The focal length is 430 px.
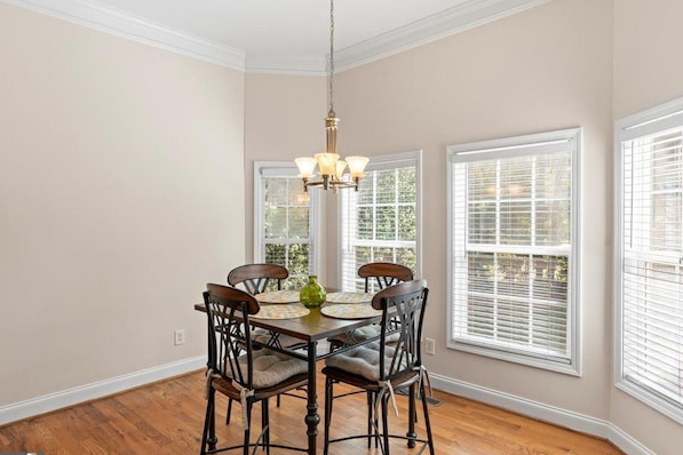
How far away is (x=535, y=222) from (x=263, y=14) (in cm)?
270

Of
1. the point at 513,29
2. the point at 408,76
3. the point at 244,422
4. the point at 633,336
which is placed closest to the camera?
the point at 244,422

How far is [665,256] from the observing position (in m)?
2.36

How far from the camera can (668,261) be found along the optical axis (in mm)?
2329

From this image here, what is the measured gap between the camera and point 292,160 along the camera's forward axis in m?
4.44

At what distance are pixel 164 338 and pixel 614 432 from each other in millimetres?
3521

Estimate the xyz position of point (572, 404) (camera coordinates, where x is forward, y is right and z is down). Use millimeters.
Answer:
(2911, 1565, 1198)

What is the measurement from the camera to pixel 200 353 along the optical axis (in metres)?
4.13

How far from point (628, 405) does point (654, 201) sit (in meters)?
1.23

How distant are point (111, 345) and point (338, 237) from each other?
2236 mm

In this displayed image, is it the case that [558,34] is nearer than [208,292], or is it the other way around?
[208,292]

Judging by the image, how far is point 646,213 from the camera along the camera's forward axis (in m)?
2.52

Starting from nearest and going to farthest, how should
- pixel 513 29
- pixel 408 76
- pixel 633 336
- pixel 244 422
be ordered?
pixel 244 422 < pixel 633 336 < pixel 513 29 < pixel 408 76

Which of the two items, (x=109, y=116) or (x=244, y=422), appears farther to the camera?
(x=109, y=116)

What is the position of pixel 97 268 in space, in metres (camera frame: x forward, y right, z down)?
(3.42, -1.95, 0.33)

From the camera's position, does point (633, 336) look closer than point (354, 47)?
Yes

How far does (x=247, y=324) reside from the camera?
6.96 feet

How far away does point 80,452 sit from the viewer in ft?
8.58

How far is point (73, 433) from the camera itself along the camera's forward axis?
2.85m

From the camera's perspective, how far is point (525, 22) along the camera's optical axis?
312 centimetres

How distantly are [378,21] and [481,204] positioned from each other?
1769mm

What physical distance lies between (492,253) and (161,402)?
283 centimetres

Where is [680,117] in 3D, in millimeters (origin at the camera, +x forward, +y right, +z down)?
(2207, 1721, -561)
